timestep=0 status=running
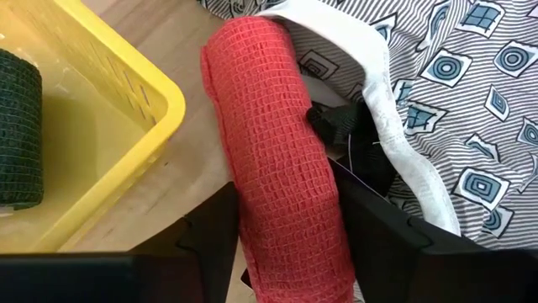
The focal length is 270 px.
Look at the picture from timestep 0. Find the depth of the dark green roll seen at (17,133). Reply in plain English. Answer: Its depth is about 9.3 centimetres.
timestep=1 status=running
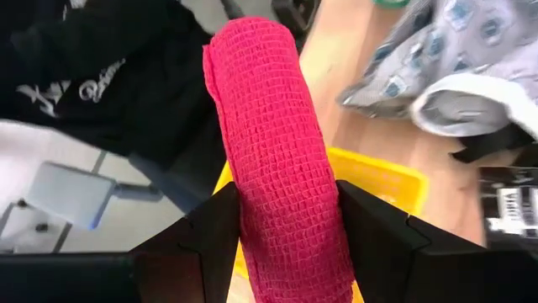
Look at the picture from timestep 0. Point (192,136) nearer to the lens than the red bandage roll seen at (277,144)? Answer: No
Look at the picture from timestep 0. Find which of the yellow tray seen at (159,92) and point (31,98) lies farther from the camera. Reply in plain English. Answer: Looks like point (31,98).
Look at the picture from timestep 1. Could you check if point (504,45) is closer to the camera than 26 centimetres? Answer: Yes
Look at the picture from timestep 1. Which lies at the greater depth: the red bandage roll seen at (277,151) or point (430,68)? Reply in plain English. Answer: I'd go with point (430,68).
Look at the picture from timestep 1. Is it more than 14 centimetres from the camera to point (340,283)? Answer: No
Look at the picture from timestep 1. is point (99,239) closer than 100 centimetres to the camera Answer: No
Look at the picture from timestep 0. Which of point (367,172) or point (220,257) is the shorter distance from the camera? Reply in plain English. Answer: Looks like point (220,257).
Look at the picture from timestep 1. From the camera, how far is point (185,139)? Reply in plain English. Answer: 60.2 centimetres from the camera.
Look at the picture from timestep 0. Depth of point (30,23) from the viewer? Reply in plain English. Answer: Its depth is about 12.4 centimetres.
